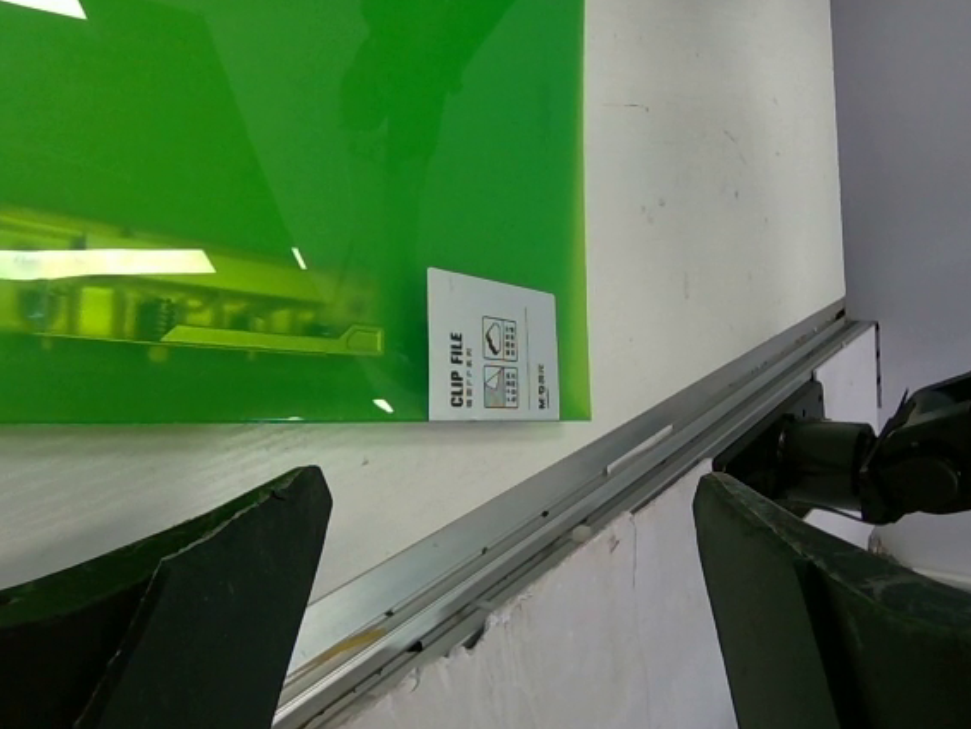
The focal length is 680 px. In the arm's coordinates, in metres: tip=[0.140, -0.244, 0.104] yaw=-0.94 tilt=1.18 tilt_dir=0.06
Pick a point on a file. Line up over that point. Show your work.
File: at (289, 198)
Going straight down, the gripper lands at: (288, 465)
Offset right in the picture ~ -0.003 m
Offset up in the picture ~ 0.079 m
Picture right, in the arm's axes = (cos(yaw), sin(yaw)) = (cos(-0.94), sin(-0.94)) = (0.590, -0.808)
Picture up, in the arm's axes = (-sin(yaw), cos(yaw)) = (0.808, 0.590)
Move = offset right * picture right + offset up * picture up = -0.003 * (0.590, -0.808) + 0.079 * (0.808, 0.590) = (0.062, 0.049) m
Target = tip + move = (0.140, -0.244) + (0.062, 0.049) = (0.202, -0.195) m
Distance to move = sqrt(0.062**2 + 0.049**2) = 0.079 m
Lined up already (within 0.02 m)? 0.079 >= 0.02, so no
